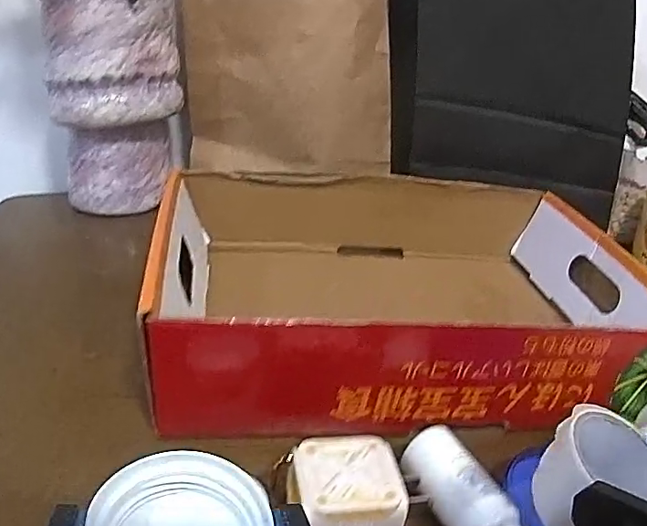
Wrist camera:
- Which is nearest the camera out of the spot at pixel column 128, row 287 and the vase at pixel column 109, row 87?
- the spot at pixel column 128, row 287
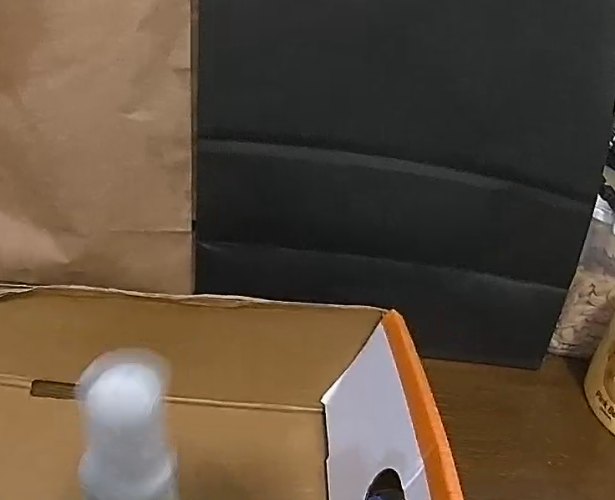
- Which is nearest the camera out of the spot at pixel column 77, row 288 and the spot at pixel column 149, row 196?
- the spot at pixel column 77, row 288
